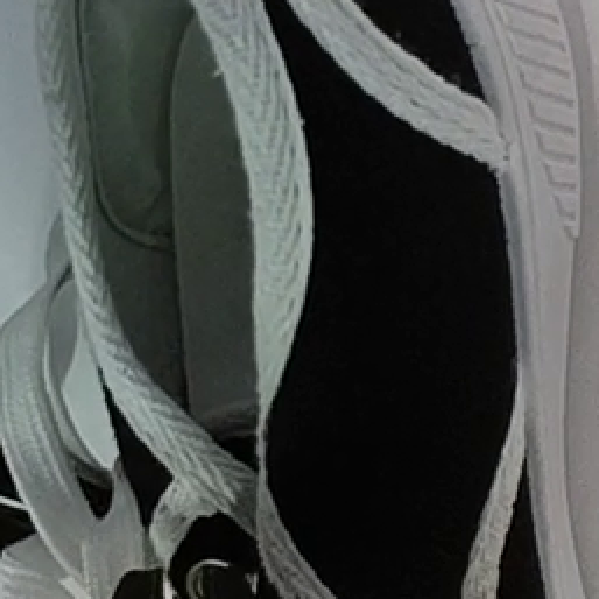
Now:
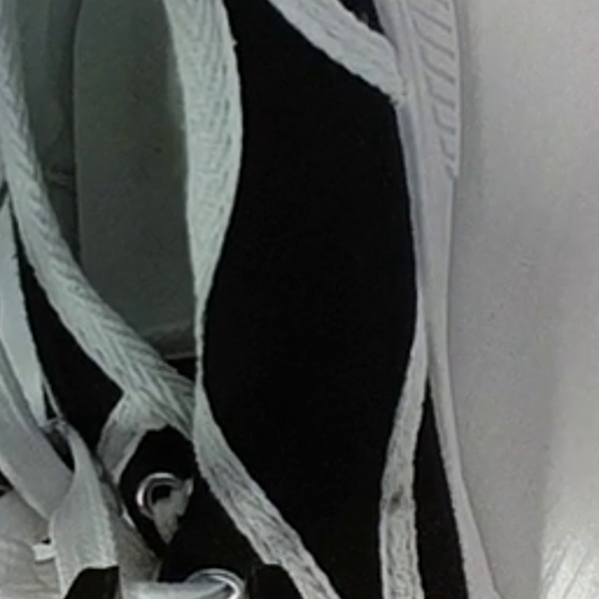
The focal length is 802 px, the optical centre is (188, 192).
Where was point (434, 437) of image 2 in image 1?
[530, 535]
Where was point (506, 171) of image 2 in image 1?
out of view
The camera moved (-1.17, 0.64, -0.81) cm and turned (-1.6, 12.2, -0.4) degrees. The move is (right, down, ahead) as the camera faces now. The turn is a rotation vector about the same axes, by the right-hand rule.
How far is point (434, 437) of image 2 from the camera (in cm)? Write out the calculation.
Match in image 1: (530, 535)
Lens distortion: too large to triangulate
Estimated depth ≈ 10.7 cm
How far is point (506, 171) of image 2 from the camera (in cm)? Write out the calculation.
Match in image 1: out of view, so can't triangulate
Estimated depth ≈ 14.9 cm
